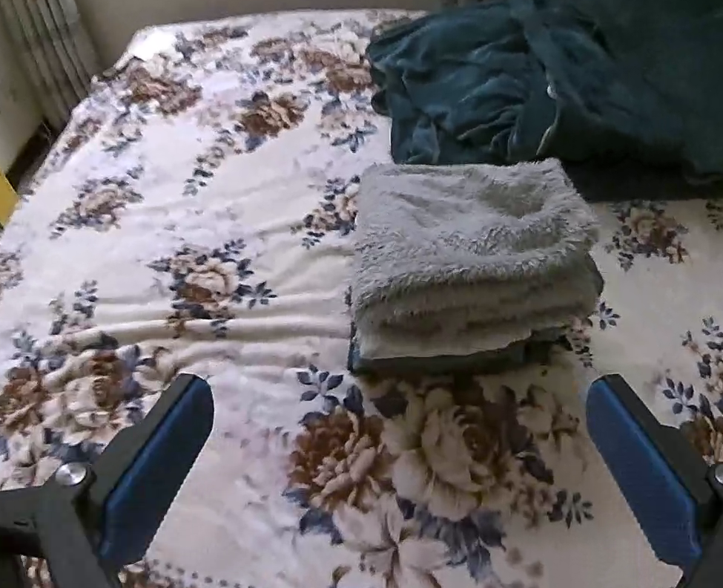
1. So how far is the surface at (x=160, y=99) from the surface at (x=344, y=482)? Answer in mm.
Around 1009 millimeters, point to point.
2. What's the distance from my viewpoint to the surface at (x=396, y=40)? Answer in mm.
Maybe 994 millimeters.
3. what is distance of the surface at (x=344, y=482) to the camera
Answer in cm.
Close to 51.8 centimeters.
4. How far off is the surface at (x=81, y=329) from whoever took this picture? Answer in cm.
I'd say 64.7 centimeters.
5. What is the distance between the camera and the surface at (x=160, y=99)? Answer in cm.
100.2 centimeters from the camera.
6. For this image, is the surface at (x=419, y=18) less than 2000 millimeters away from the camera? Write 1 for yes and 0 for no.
1
